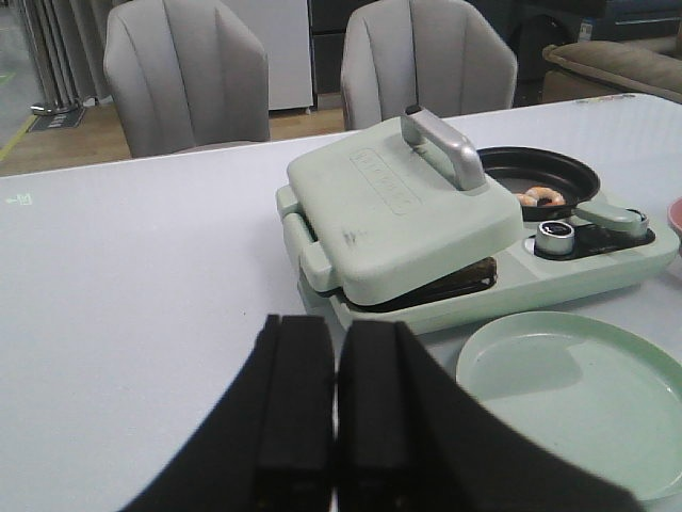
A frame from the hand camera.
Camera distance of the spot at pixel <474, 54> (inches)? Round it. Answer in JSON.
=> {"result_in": 55}
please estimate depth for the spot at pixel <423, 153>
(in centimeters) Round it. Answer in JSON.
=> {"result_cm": 53}
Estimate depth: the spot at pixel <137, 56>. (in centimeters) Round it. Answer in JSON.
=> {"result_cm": 157}
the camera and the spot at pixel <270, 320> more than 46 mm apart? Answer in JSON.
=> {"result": true}
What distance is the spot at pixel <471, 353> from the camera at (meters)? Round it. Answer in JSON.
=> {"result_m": 0.45}
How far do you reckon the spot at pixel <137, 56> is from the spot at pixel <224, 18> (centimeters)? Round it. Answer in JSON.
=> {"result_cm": 29}
